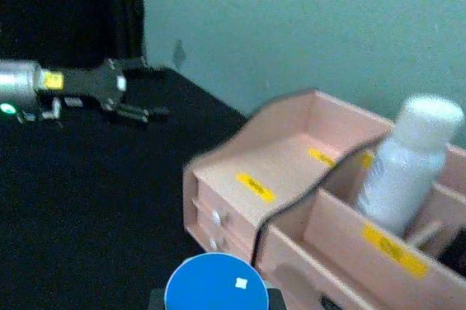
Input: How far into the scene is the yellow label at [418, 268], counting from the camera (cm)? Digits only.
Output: 22.6
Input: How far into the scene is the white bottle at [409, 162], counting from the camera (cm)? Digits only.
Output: 22.4
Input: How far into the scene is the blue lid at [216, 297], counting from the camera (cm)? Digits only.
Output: 15.0
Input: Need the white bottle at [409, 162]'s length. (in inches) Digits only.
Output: 3.9
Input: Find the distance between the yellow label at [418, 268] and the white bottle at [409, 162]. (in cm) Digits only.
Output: 7.4
